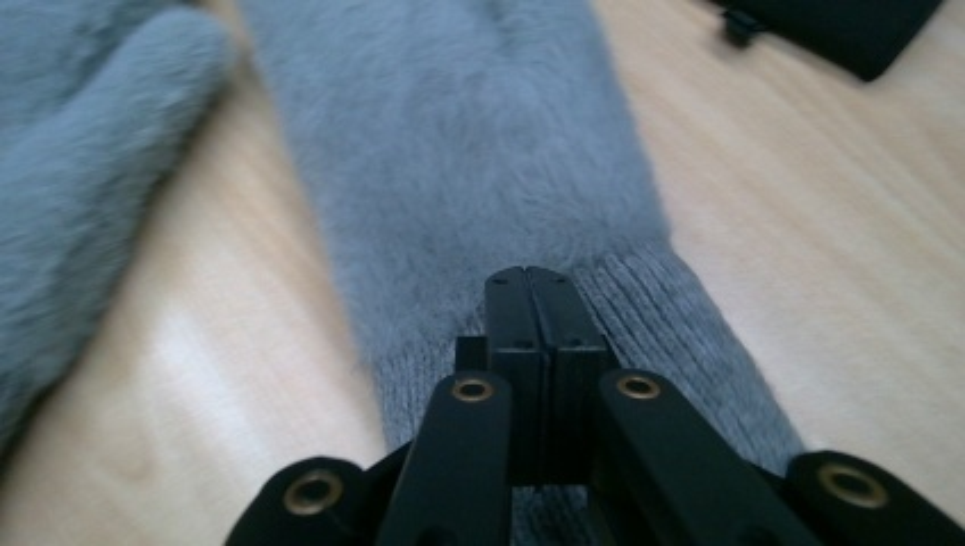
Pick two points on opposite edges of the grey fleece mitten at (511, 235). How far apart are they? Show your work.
Physical size: about 8.2 cm
Edge pixels: (343, 294), (653, 186)
Apparent size = sqrt((653 - 343)^2 + (294 - 186)^2) = 328 px
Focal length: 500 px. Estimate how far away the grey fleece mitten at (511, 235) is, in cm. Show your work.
Distance from the camera = focal length * physical size / apparent size = 500 * 8.2 / 328 = 12.5 cm
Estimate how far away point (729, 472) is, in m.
0.053
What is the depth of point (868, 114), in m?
0.162
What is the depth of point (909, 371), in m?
0.135
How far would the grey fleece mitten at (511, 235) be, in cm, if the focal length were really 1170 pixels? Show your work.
Distance from the camera = focal length * physical size / apparent size = 1170 * 8.2 / 328 = 29.2 cm
